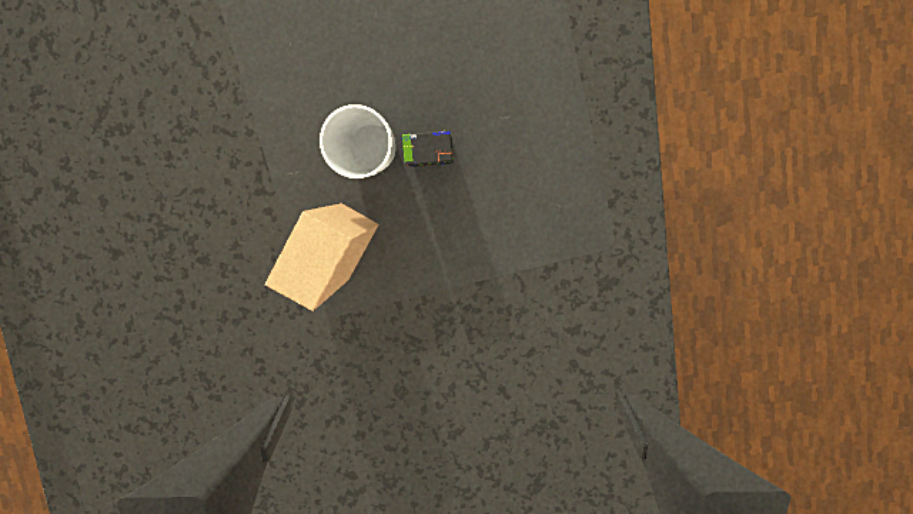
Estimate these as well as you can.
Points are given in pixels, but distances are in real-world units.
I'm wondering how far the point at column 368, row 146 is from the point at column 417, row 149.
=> 0.08 meters
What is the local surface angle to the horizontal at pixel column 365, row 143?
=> 0 degrees
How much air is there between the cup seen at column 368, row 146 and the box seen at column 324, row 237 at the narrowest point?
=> 0.03 meters
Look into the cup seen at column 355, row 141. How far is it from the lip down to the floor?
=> 0.06 meters
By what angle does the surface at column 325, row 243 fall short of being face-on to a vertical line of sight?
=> 0 degrees
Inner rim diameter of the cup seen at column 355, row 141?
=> 0.04 meters
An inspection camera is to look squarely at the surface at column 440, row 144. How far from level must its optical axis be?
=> 90 degrees
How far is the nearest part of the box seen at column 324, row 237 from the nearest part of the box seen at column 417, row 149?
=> 0.05 meters
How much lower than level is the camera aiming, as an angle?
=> 82 degrees
